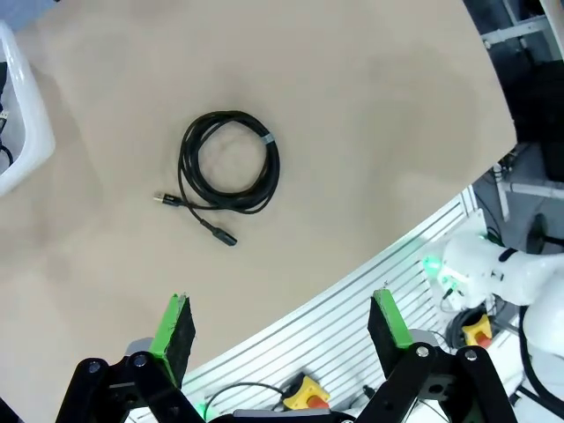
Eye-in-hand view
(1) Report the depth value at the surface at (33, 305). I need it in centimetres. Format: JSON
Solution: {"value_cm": 36.4}
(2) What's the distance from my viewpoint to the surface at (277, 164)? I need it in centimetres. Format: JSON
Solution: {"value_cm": 42.4}
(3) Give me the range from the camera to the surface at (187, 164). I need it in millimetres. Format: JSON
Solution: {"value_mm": 396}
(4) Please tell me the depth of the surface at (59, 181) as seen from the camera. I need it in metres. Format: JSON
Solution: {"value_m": 0.358}
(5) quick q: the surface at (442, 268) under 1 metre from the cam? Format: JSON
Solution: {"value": true}
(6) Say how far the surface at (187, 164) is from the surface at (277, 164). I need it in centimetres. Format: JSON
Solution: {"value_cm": 11.9}
